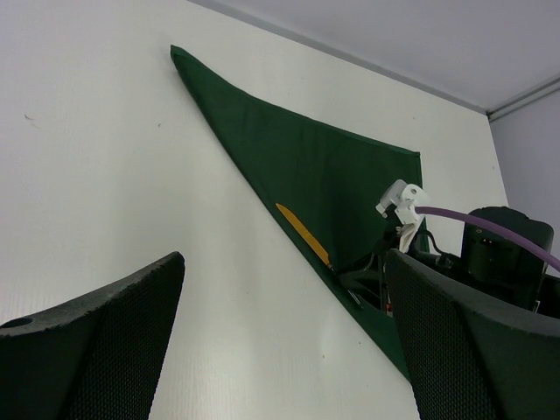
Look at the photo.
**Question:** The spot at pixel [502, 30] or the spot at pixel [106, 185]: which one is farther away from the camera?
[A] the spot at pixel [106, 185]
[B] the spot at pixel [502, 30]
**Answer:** [B]

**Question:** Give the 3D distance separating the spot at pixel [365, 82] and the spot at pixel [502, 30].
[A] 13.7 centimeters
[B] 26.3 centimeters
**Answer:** [B]

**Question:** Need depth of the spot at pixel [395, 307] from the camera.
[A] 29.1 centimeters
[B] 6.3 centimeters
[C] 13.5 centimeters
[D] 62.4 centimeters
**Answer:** [C]

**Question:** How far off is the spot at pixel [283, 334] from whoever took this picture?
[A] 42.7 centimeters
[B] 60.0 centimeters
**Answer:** [A]

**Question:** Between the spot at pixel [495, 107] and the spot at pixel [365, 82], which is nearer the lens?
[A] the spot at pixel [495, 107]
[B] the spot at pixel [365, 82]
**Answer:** [B]

